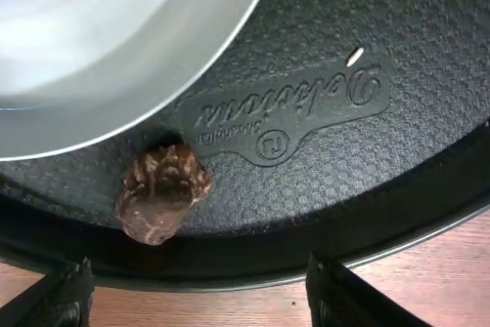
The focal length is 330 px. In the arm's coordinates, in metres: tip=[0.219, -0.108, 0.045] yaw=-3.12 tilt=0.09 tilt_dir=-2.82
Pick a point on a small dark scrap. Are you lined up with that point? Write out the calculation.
Small dark scrap: pixel (168, 179)
Spot straight below the gripper: (192, 204)
Gap right in the image ≈ -0.009 m
Gap up in the image ≈ 0.008 m
Image right, in the arm's axes = (cos(yaw), sin(yaw)) = (cos(-3.12), sin(-3.12)) = (-1.000, -0.022)
Image up, in the arm's axes = (-sin(yaw), cos(yaw)) = (0.022, -1.000)
Move = gap right × image right + gap up × image up = -0.009 × (-1.000, -0.022) + 0.008 × (0.022, -1.000) = (0.009, -0.008) m
Goal = tip + move = (0.219, -0.108) + (0.009, -0.008) = (0.228, -0.116) m
Length of the move = √(0.009² + (-0.008)²) = 0.012 m
Lined up (within 0.02 m)? 0.012 < 0.02, so yes
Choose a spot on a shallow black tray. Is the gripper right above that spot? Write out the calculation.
Shallow black tray: pixel (359, 154)
Spot straight below the gripper: (192, 204)
Gap right in the image ≈ 0.074 m
Gap up in the image ≈ 0.010 m
Image right, in the arm's axes = (cos(yaw), sin(yaw)) = (cos(-3.12), sin(-3.12)) = (-1.000, -0.022)
Image up, in the arm's axes = (-sin(yaw), cos(yaw)) = (0.022, -1.000)
Move = gap right × image right + gap up × image up = 0.074 × (-1.000, -0.022) + 0.010 × (0.022, -1.000) = (-0.074, -0.012) m
Goal = tip + move = (0.219, -0.108) + (-0.074, -0.012) = (0.145, -0.120) m
Length of the move = √((-0.074)² + (-0.012)²) = 0.075 m
Lined up (within 0.02 m)? 0.075 ≥ 0.02, so no
